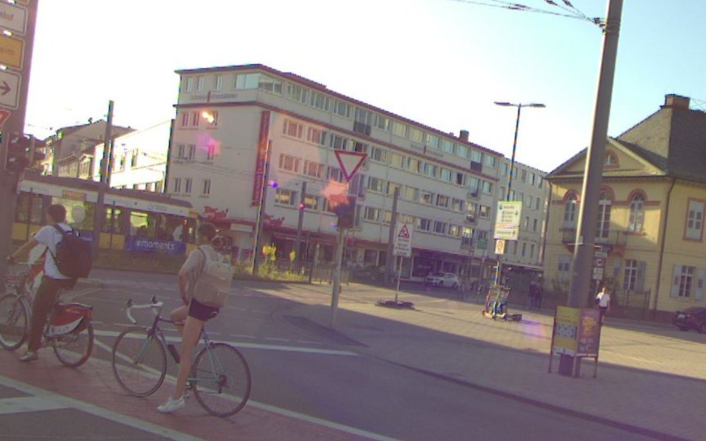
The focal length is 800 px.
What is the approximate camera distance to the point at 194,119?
71776 millimetres

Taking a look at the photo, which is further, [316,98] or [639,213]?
[316,98]

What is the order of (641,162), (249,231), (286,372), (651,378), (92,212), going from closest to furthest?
(286,372) → (651,378) → (92,212) → (641,162) → (249,231)

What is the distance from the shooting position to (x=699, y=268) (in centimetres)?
5038

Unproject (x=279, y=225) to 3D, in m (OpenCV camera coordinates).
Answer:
(-5.92, 0.42, 66.67)

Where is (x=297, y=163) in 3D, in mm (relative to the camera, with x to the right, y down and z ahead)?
(-4705, -4751, 70833)

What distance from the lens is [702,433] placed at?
9965 millimetres

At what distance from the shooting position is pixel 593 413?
1062 centimetres

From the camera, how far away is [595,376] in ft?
48.4

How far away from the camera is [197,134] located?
70.7m

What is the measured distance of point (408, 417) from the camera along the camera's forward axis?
8.90 meters

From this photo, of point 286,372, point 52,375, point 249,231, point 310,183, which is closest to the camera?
point 52,375

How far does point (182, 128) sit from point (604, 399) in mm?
64004

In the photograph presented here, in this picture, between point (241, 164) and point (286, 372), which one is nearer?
point (286, 372)

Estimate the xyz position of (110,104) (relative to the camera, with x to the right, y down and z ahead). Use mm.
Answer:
(-9828, -4497, 33565)

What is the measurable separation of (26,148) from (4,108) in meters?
1.79

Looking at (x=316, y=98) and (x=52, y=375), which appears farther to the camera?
(x=316, y=98)

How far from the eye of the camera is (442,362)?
14.9 m

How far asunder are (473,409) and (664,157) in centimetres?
4607

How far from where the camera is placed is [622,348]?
25.0m

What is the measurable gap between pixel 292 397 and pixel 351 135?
219 feet

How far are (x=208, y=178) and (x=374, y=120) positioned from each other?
1770 centimetres

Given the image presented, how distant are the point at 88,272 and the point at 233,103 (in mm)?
59861
